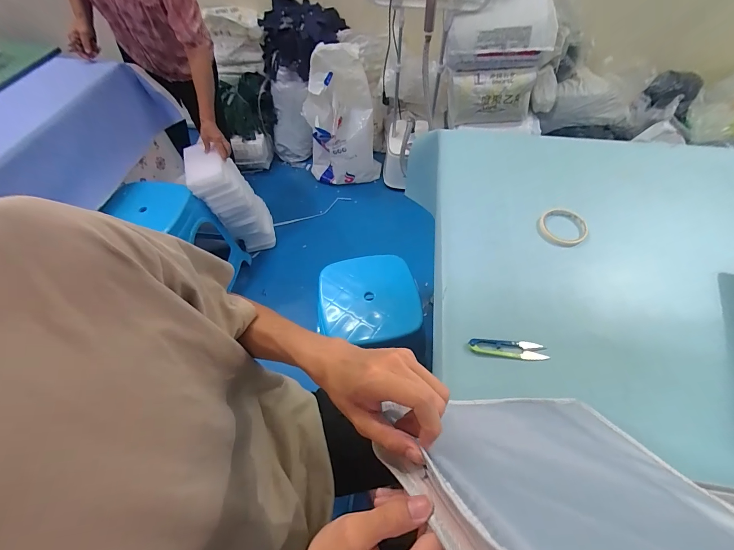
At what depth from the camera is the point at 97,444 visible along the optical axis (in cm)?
20.8

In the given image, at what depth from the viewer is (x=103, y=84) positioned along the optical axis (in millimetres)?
1080

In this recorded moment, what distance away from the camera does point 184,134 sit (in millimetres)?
1323

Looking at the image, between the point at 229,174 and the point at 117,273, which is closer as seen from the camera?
the point at 117,273

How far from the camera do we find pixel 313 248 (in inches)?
62.53

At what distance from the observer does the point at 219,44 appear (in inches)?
67.15

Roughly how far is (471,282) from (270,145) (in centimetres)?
167.9

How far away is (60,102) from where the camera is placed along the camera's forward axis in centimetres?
104.2

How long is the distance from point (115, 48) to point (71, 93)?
1.071 feet

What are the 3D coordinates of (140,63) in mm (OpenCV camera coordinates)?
(-867, -810, 1239)

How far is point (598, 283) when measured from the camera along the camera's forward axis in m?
0.58

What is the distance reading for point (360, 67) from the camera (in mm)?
1478

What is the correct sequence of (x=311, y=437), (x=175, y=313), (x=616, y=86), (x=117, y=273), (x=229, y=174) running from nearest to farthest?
(x=117, y=273), (x=175, y=313), (x=311, y=437), (x=229, y=174), (x=616, y=86)

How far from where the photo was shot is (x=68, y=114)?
1058 millimetres

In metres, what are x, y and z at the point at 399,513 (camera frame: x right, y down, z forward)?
(0.024, 0.171, 0.232)

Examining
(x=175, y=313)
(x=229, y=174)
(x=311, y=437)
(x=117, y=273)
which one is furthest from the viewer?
(x=229, y=174)

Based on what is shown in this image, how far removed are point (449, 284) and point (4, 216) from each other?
530mm

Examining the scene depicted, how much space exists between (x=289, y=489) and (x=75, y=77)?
4.534ft

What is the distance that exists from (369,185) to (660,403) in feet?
5.12

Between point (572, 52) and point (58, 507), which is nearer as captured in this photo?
point (58, 507)

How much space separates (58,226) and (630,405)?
67.8cm

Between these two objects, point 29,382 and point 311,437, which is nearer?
point 29,382

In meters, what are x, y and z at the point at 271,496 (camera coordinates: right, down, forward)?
(-0.137, 0.318, 0.462)
